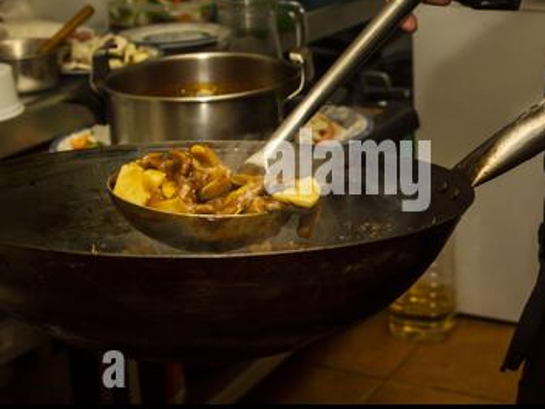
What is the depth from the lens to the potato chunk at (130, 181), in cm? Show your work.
Edge pixels: (138, 165), (125, 201)
Actual span parallel to the image plane ≈ 3.0 cm
Apparent span = √((138 − 125)² + (201 − 165)²) = 38 px
Focal length ≈ 1060 px
Distance = focal length × actual span ÷ apparent span = 1060 × 3.0 ÷ 38 = 83.7 cm
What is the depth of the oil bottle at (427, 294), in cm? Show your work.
Edge pixels: (453, 254), (388, 326)
Actual span parallel to the image plane ≈ 19.6 cm
Apparent span = √((453 − 388)² + (326 − 254)²) = 97 px
Distance = focal length × actual span ÷ apparent span = 1060 × 19.6 ÷ 97 = 214.2 cm
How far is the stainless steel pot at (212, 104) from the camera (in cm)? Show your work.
Edge pixels: (92, 87), (305, 82)
Actual span parallel to the image plane ≈ 24.1 cm
Apparent span = √((305 − 92)² + (87 − 82)²) = 213 px
Distance = focal length × actual span ÷ apparent span = 1060 × 24.1 ÷ 213 = 119.9 cm
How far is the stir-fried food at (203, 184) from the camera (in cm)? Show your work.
Edge pixels: (115, 179), (319, 186)
Actual span parallel to the image plane ≈ 16.2 cm
Apparent span = √((319 − 115)² + (186 − 179)²) = 204 px
Distance = focal length × actual span ÷ apparent span = 1060 × 16.2 ÷ 204 = 84.2 cm
